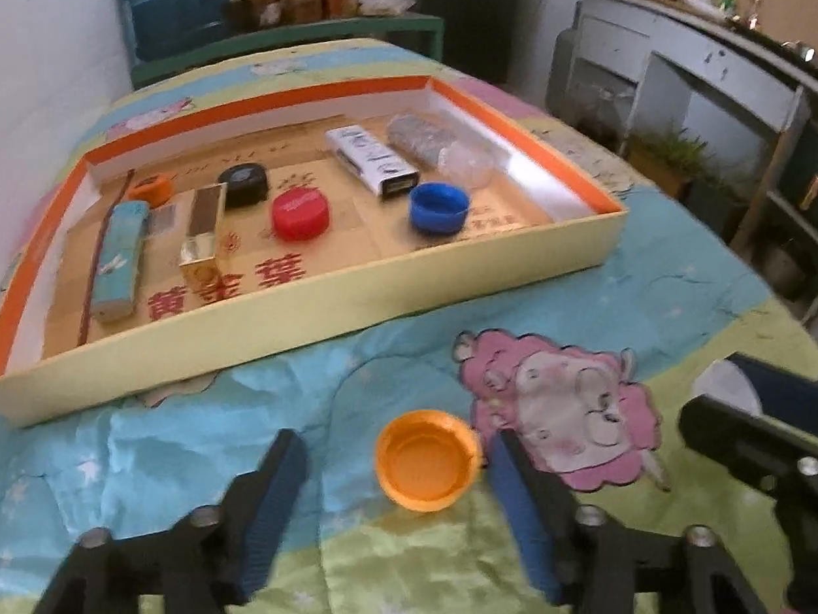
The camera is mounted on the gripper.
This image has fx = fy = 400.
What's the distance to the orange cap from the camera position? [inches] 4.6 inches
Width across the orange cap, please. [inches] 1.3 inches
